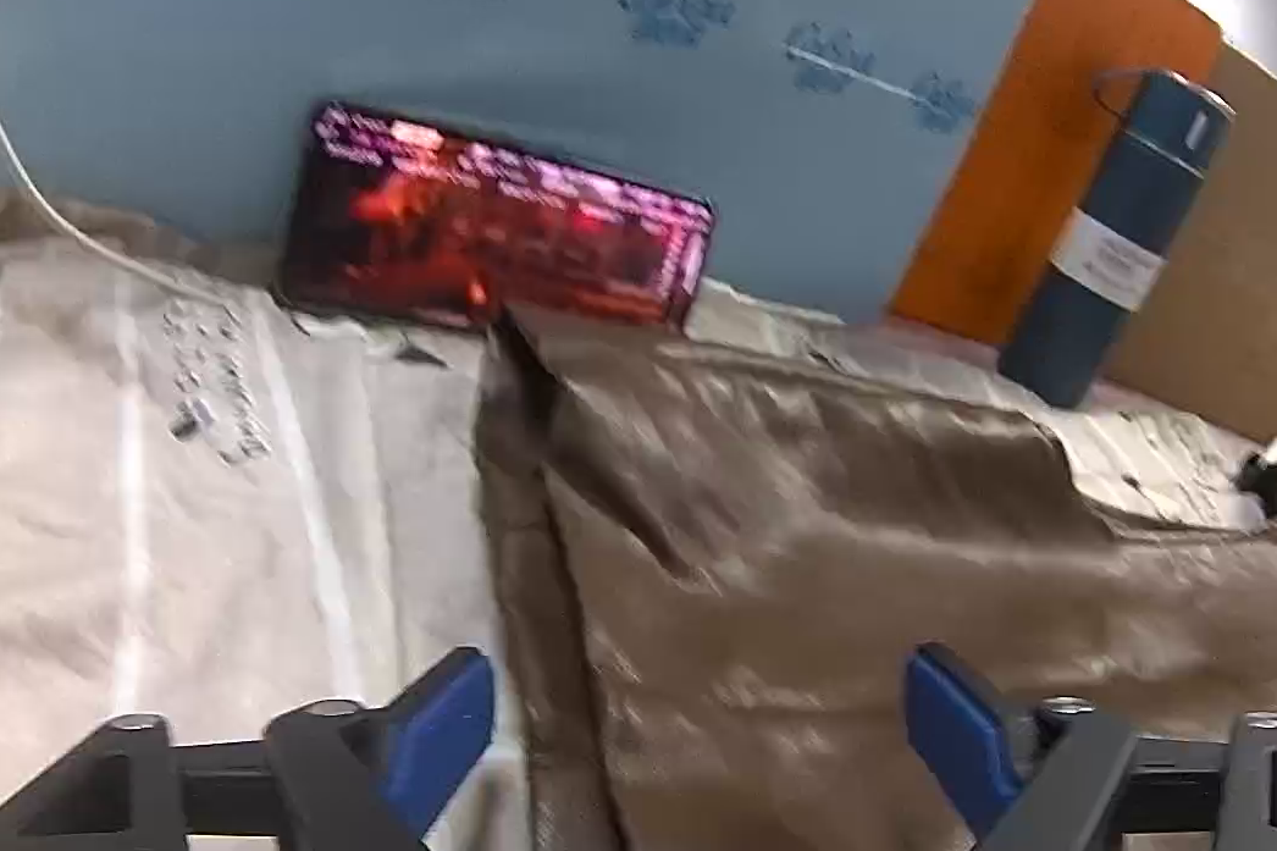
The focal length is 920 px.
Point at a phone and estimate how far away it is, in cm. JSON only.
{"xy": [419, 220], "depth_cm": 30.5}
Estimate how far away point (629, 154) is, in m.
0.365
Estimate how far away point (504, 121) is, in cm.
32.7
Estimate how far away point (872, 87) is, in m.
0.411
